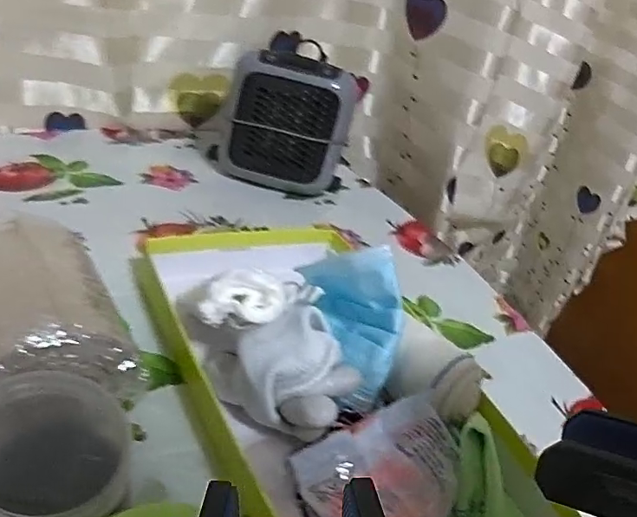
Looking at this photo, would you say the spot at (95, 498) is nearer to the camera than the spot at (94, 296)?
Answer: Yes
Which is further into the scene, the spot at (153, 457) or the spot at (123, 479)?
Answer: The spot at (153, 457)
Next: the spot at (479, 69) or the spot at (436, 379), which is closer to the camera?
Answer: The spot at (436, 379)
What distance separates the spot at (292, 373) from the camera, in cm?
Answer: Approx. 21.6 centimetres
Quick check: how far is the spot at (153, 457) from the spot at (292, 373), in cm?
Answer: Approx. 7.3 centimetres
